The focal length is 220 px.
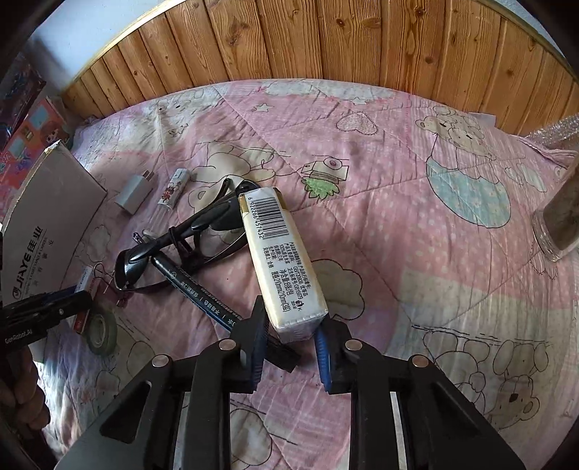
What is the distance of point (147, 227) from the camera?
0.628ft

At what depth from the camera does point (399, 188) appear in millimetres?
172

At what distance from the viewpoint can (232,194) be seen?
161 mm

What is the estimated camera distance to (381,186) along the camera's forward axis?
0.576 ft

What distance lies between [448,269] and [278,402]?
0.494ft

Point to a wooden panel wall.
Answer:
(326, 40)

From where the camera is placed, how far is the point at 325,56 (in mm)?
250

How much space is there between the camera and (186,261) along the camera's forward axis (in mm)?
158

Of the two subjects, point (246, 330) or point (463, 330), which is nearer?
point (246, 330)

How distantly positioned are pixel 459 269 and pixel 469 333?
50 mm

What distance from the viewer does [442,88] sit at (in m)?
0.219

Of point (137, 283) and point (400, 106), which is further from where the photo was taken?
point (400, 106)

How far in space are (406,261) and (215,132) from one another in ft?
0.837

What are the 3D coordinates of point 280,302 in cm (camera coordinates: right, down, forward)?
(-0.3, 2.3, 8.7)

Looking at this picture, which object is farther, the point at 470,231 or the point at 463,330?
the point at 470,231

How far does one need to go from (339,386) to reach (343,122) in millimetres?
251

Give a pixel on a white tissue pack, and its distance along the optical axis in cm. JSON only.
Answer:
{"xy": [279, 253], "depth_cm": 9.9}

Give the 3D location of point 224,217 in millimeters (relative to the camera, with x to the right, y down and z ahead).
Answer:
(-46, -20, 154)

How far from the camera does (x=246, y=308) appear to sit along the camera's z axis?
145mm
